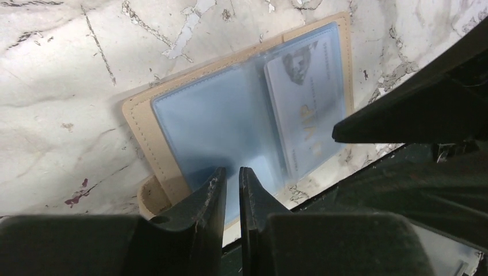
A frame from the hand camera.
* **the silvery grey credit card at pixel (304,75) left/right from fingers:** 5 cm right
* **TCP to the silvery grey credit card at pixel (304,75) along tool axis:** 6 cm
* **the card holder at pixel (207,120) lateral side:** Left
